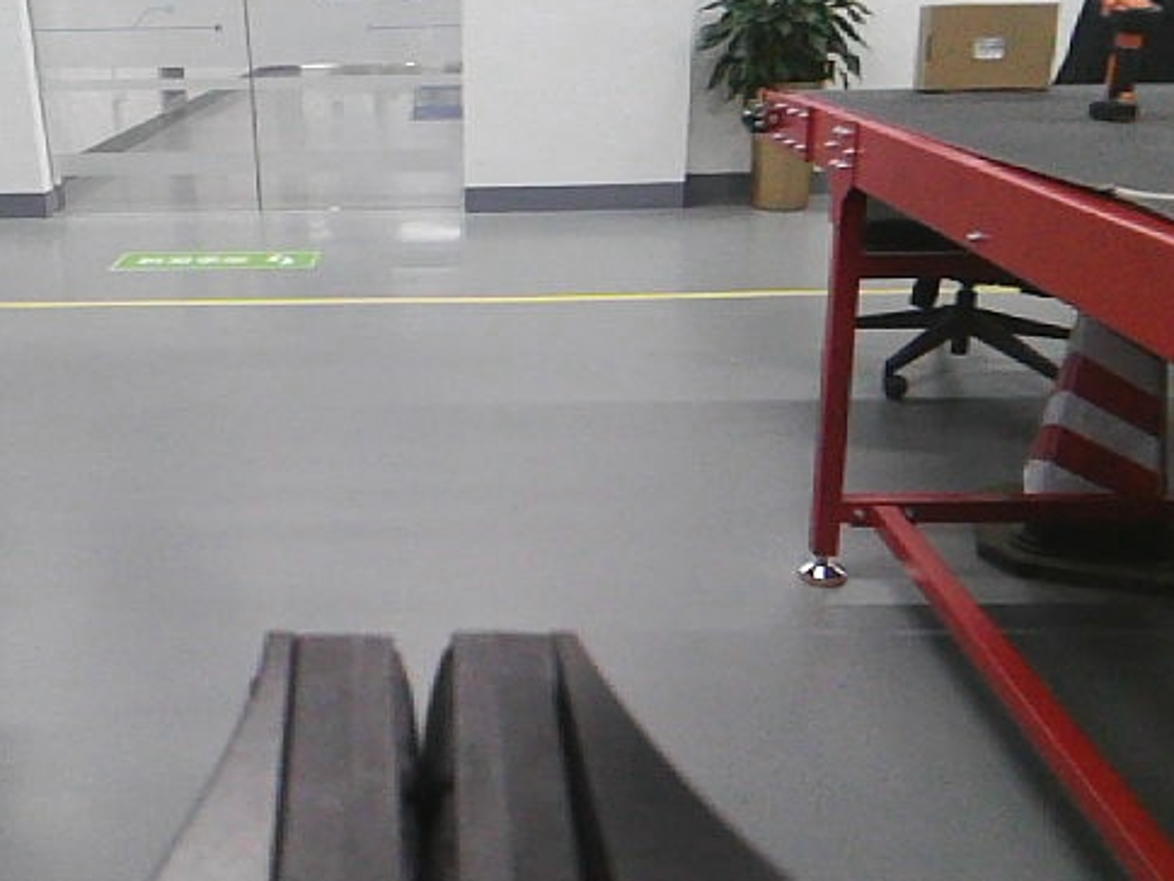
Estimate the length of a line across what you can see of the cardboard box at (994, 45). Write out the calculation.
Actual size ≈ 24.5 cm
Edge pixels: (918, 45), (1054, 45)
Size in pixels = 1054 - 918 = 136 px
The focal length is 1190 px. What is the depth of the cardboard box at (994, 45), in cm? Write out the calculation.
Depth = focal length · actual size / size in pixels = 1190 · 24.5 / 136 = 214.4 cm
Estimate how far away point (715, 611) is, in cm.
198.3
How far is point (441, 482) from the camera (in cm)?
249.9
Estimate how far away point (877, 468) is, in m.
2.532
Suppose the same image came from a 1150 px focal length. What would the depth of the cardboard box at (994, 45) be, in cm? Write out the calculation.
Depth = focal length · actual size / size in pixels = 1150 · 24.5 / 136 = 207.2 cm
